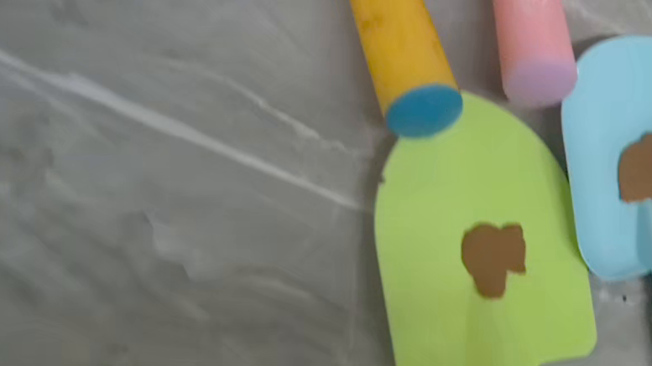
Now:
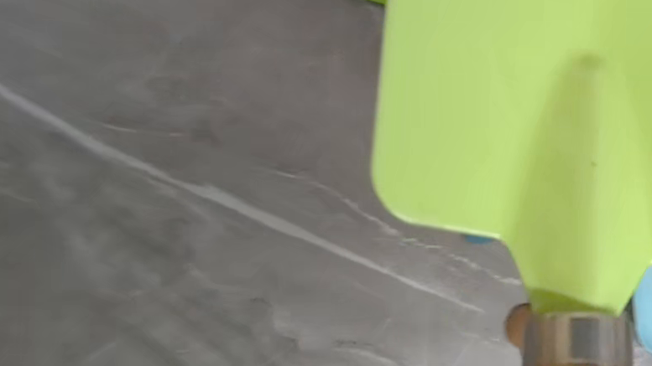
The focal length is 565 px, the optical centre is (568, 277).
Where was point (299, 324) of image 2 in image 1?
[188, 246]
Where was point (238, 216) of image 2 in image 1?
[111, 113]
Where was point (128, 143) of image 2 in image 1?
out of view
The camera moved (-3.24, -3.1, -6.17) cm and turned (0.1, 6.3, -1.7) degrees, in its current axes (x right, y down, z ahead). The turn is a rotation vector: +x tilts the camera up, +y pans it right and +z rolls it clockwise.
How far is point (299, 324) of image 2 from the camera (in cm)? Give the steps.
Match in image 1: (188, 246)
Lens distortion: small
Corrected for the turn = (188, 246) rotated by (-0.1, -6.3, 1.7) degrees = (91, 231)
Disparity in x = 91 - 299 = -208 px
Pixels from centre = 91 - 568 = -477 px
Depth = (focal length * move right - pixels from centre * move ahead) / disparity = (565 * (-3.24) - (-477) * (-6.17)) / (-208) = (-1830.6 - 2943.09) / (-208) = -4773.69 / (-208) = 23.0 cm
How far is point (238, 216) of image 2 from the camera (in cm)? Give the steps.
Match in image 1: (111, 113)
Lens distortion: small, but non-square pixels can throw off triangulation
Depth by eye ~ 22.6 cm
